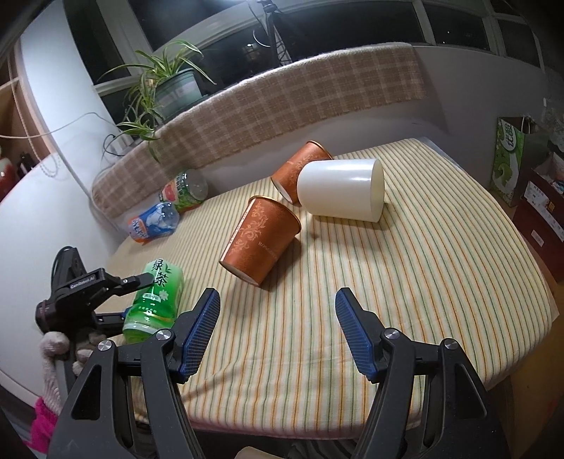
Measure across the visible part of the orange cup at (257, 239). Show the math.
Real size ≈ 5.6 cm
Edge pixels: (237, 226), (281, 254)
Size in the image = sqrt((281 - 237)^2 + (254 - 226)^2) = 52 px
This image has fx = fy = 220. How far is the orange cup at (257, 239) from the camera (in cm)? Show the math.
Depth = focal length * real size / size in the image = 220 * 5.6 / 52 = 23.7 cm
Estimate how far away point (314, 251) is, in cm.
24.9
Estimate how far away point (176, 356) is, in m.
0.065
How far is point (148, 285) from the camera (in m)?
0.222
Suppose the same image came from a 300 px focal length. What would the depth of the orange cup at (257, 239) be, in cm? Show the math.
Depth = focal length * real size / size in the image = 300 * 5.6 / 52 = 32.3 cm
